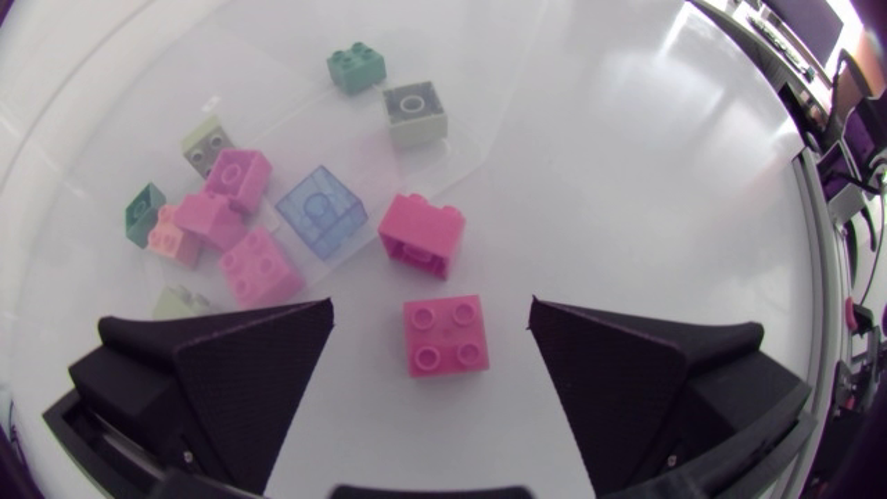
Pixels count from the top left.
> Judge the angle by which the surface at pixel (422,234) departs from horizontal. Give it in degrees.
1 deg
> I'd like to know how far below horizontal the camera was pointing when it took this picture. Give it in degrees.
69 deg
